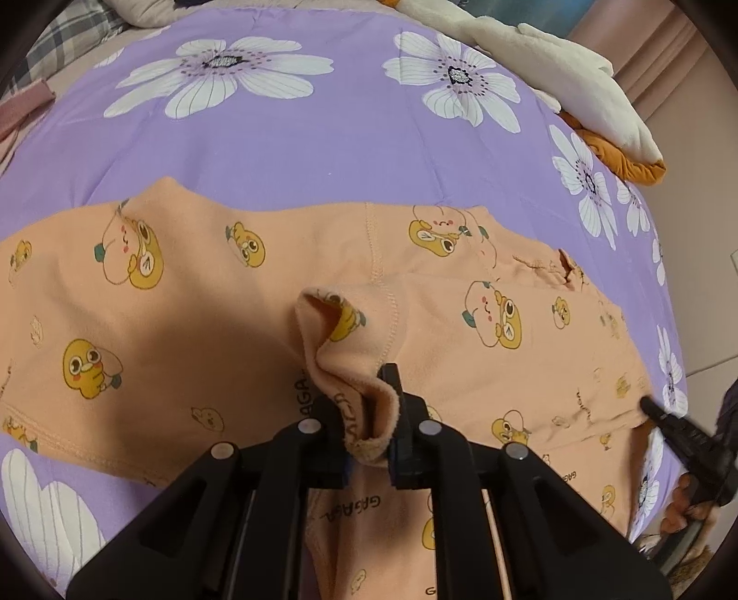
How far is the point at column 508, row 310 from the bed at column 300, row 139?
about 178 millimeters

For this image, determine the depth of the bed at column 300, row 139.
about 169 millimeters

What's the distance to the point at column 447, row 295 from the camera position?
about 146 millimeters

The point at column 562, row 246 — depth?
about 247 millimeters

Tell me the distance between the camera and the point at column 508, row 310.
about 160 millimeters

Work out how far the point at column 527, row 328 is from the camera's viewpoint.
about 162 millimeters

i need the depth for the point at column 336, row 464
about 68 millimeters

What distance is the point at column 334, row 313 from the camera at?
about 100 millimeters

